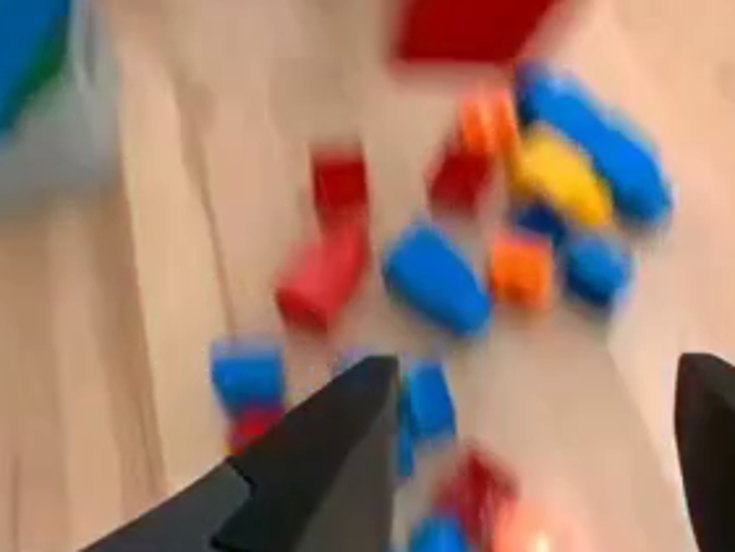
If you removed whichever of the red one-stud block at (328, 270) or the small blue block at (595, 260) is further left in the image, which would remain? the small blue block
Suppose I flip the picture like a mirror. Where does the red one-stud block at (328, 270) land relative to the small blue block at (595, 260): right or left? right
